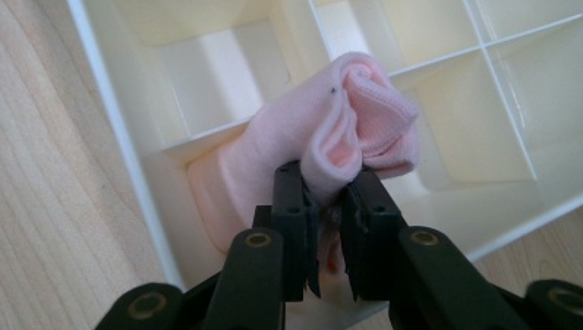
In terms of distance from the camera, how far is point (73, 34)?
145 mm

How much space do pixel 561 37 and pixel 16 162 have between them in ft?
0.832

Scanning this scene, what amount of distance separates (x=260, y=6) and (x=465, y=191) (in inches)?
5.12

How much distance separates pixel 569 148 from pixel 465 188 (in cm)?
5.2

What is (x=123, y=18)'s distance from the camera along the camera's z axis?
12.5 centimetres

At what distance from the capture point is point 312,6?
0.118 m

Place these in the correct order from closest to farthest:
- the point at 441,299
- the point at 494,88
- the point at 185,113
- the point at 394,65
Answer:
the point at 441,299, the point at 494,88, the point at 185,113, the point at 394,65

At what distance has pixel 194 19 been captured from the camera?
141 mm

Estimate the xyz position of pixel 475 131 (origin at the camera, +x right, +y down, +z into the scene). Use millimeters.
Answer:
(84, -15, 144)

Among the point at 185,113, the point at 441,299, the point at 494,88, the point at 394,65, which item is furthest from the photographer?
the point at 394,65

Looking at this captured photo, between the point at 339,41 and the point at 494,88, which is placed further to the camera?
the point at 339,41

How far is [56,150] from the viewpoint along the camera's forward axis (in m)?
0.138

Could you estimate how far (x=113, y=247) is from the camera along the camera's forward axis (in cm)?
13.8

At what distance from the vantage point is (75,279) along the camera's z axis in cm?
13.3

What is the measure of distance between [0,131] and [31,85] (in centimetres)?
2.3

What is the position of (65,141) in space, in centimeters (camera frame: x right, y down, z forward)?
(-9.9, -1.0, 13.9)

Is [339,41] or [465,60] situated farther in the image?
[339,41]

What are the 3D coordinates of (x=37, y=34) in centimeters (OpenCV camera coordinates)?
(-11.3, -5.8, 14.2)

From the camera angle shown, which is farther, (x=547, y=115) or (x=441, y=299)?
(x=547, y=115)

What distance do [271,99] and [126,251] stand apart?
95mm

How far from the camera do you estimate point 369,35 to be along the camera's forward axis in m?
0.171

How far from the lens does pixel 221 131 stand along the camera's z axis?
0.118m

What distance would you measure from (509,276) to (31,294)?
228 mm
